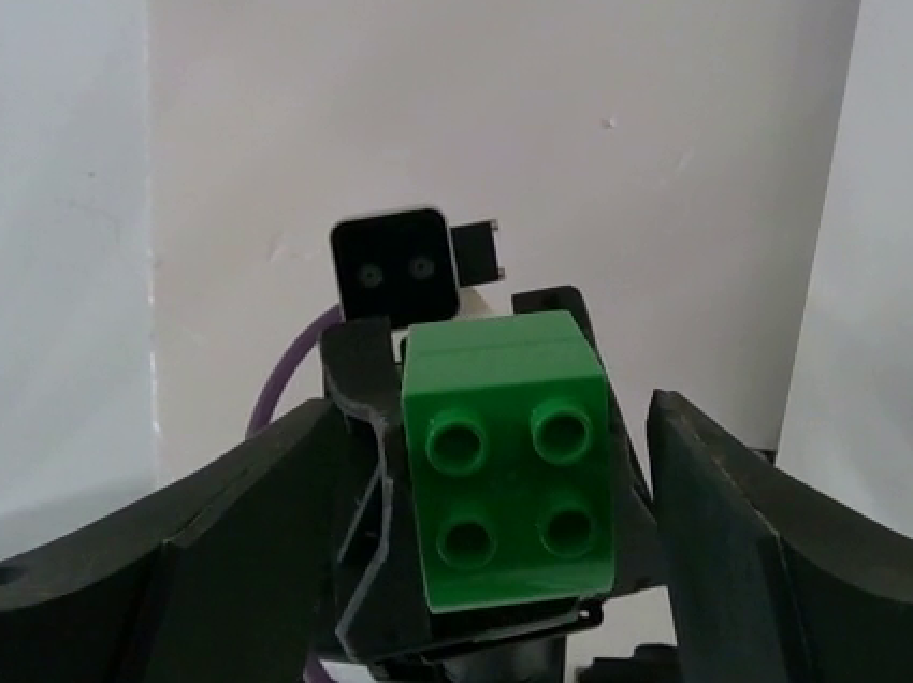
Before the grasp: does the green lego fit within a 16 millimeters grip aperture? Write 1 for yes and 0 for no. 0
What's the overall length of the green lego? Tell me briefly. Somewhere around 50 millimeters.
Give the depth of the green lego relative to the camera. Tell me briefly. 132 millimeters or so.
